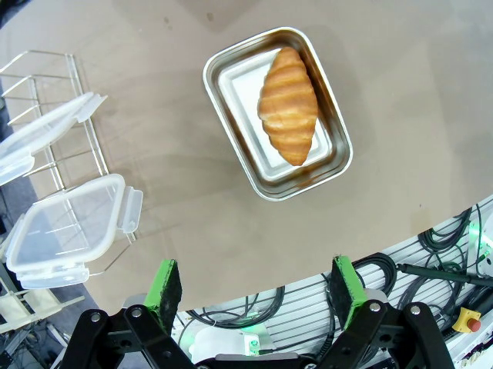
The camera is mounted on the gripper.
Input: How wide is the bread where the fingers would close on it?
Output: Around 7 cm.
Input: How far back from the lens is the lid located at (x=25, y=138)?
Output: Around 34 cm.
